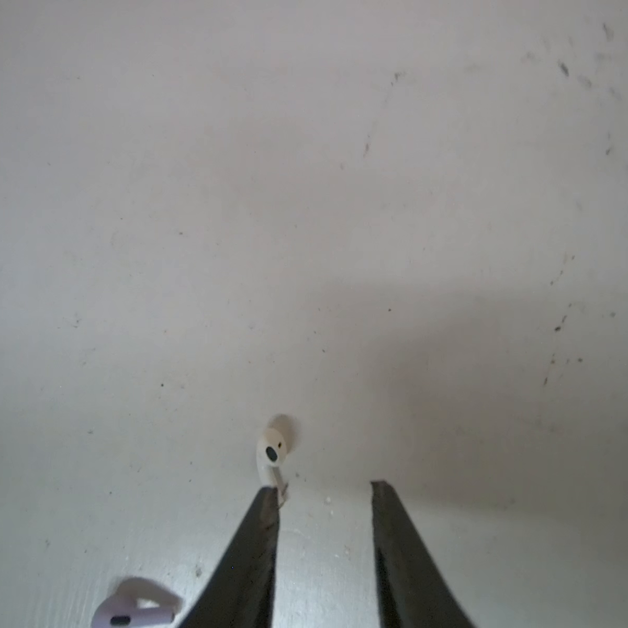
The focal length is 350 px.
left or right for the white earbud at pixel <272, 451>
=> Left
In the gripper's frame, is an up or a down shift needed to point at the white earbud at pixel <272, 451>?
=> Down
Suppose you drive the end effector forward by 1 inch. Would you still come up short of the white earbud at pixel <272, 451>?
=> Yes
